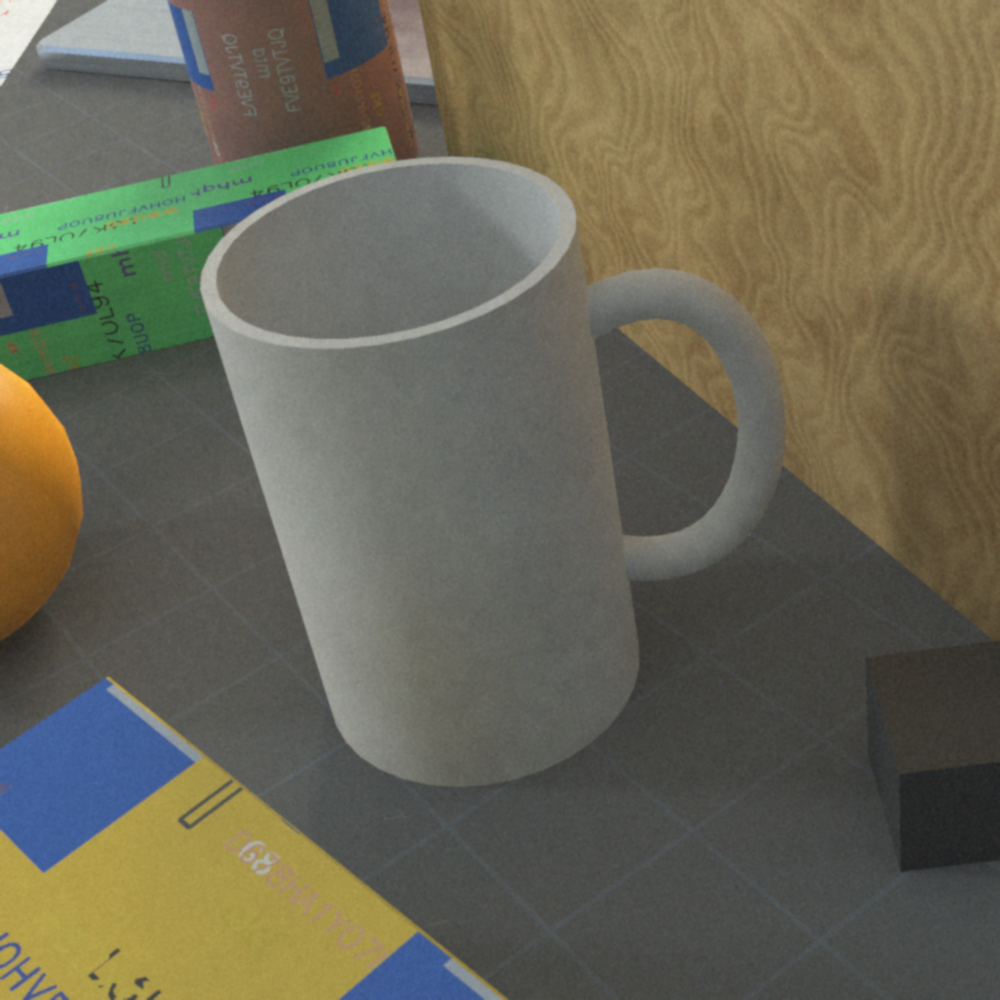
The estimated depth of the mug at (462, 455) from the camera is 291mm.
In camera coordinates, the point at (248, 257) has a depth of 321mm.
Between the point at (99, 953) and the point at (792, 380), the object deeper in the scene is the point at (792, 380).
